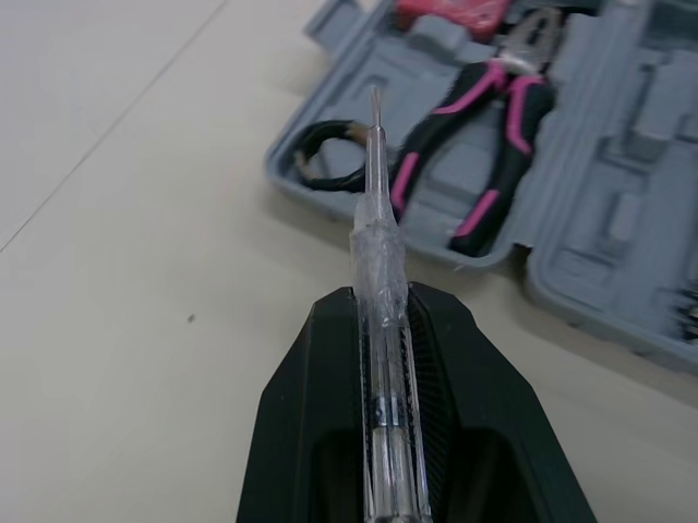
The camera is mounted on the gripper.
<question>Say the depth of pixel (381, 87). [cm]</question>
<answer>22.7 cm, roughly.</answer>
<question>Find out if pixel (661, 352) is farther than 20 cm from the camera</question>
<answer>no</answer>
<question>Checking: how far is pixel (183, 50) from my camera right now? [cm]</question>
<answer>That's 29.3 cm.</answer>
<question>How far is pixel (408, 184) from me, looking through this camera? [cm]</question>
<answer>Roughly 19.1 cm.</answer>
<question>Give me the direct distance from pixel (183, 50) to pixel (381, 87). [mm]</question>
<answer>My estimate is 155 mm.</answer>
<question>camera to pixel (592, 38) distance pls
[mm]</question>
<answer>Roughly 221 mm from the viewpoint.</answer>
